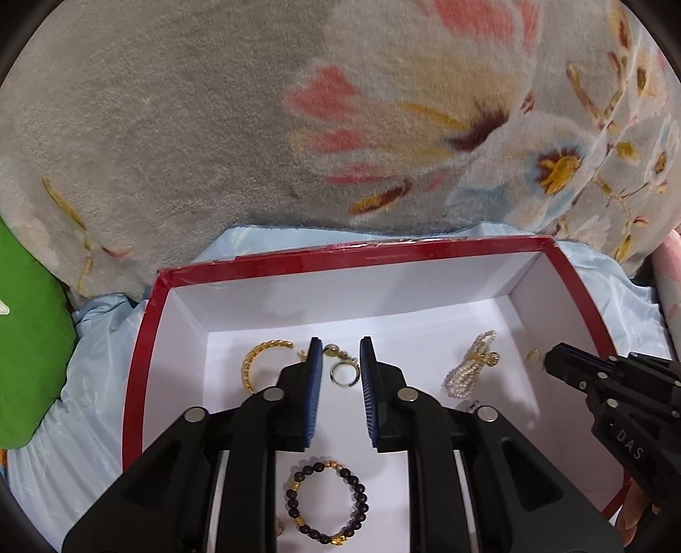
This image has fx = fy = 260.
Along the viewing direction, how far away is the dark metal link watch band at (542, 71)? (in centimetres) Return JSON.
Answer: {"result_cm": null}
